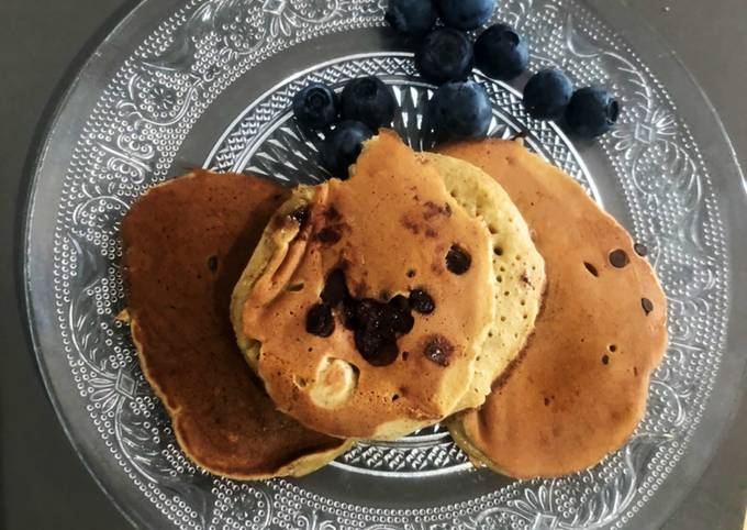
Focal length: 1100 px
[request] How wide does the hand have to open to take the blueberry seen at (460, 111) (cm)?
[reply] 1.7 cm or so.
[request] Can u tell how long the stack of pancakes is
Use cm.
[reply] My estimate is 14.1 cm.
